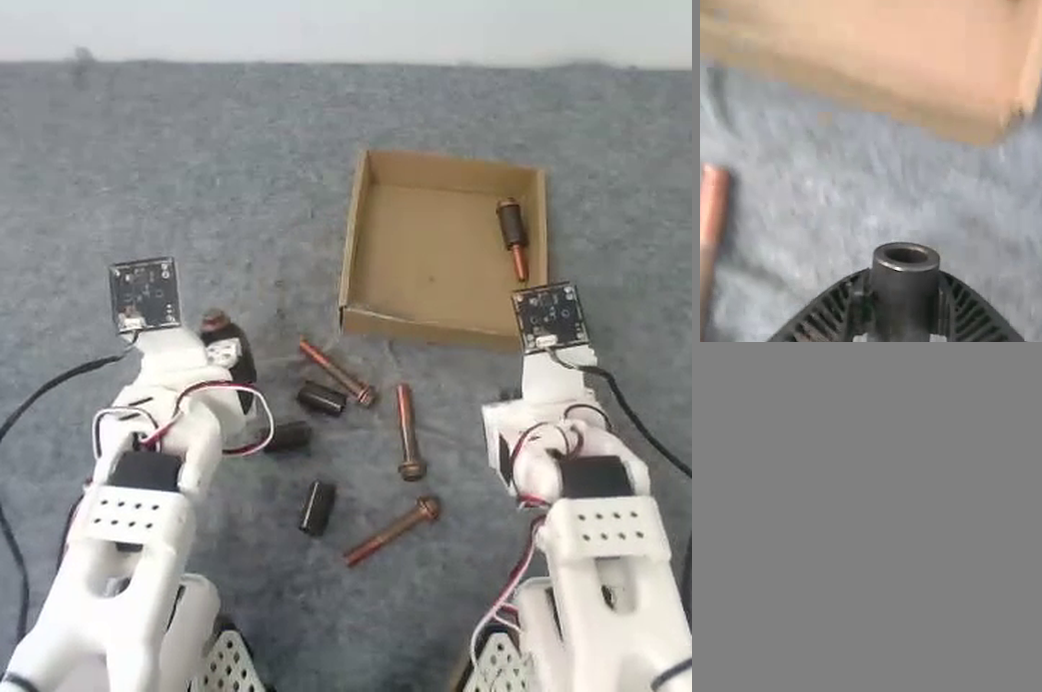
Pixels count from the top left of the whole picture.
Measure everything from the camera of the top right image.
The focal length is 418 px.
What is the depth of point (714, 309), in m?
0.16
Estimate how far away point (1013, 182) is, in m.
0.17
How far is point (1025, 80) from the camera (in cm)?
12.9
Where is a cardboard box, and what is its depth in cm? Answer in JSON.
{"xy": [857, 58], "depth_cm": 17.4}
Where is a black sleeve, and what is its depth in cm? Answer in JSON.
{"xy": [900, 312], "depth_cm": 11.4}
